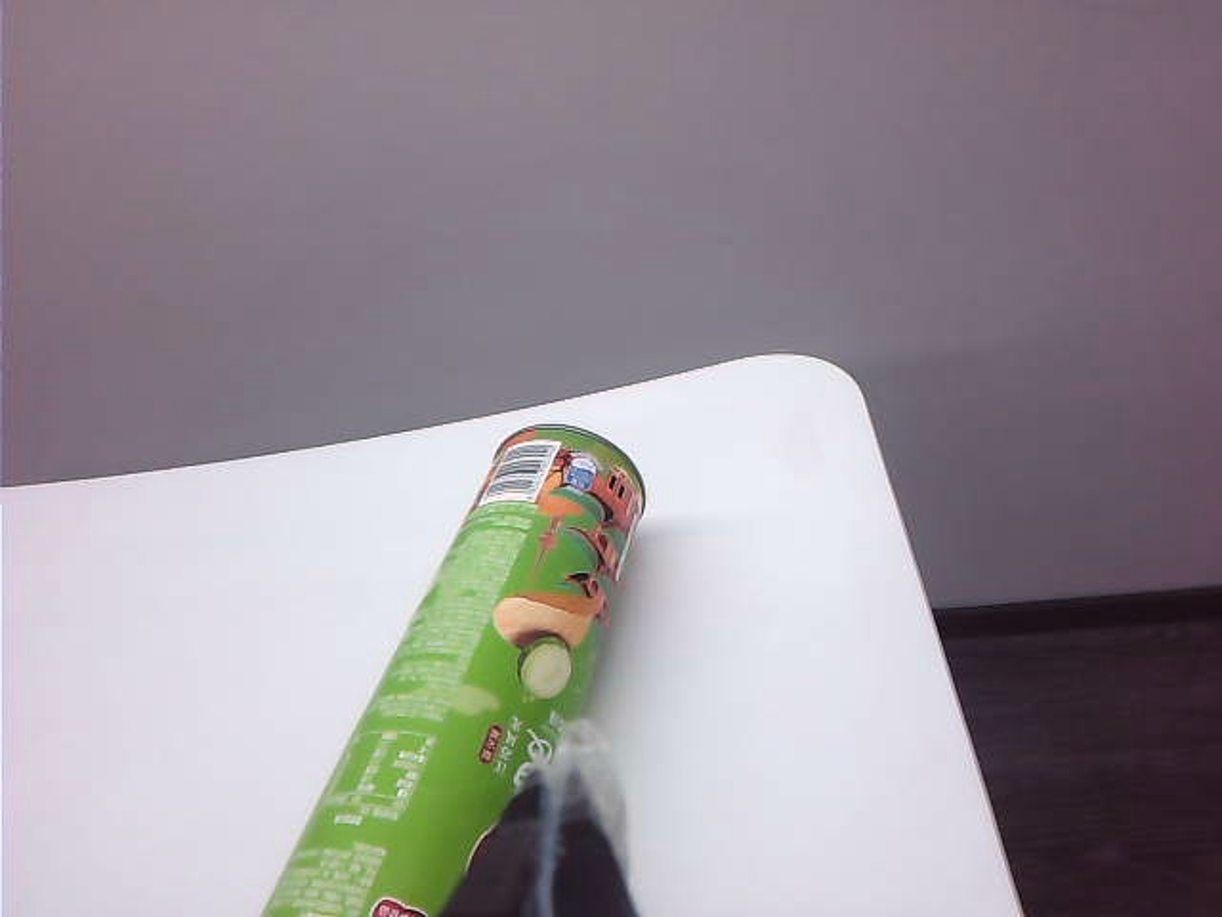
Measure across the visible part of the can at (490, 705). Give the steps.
Real size ≈ 5.9 cm
Opposite edges: (393, 656), (557, 740)
Size in the image = sqrt((557 - 393)^2 + (740 - 656)^2) = 184 px
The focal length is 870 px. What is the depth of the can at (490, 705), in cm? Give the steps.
Distance from the camera = focal length * real size / size in the image = 870 * 5.9 / 184 = 27.9 cm
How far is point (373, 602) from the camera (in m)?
0.396
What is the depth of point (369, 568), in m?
0.415
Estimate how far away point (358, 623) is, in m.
0.388
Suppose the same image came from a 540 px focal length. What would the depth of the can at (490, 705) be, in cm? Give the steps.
Distance from the camera = focal length * real size / size in the image = 540 * 5.9 / 184 = 17.3 cm
